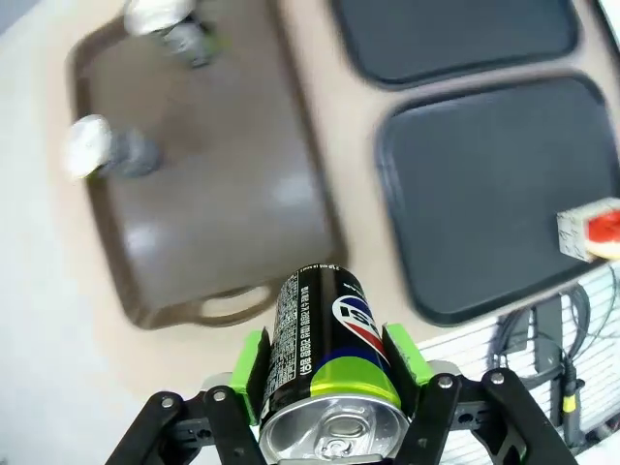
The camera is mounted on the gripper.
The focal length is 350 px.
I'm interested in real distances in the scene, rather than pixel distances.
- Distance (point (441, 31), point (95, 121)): 37.2 cm
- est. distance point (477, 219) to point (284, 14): 32.2 cm
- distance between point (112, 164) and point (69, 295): 26.1 cm
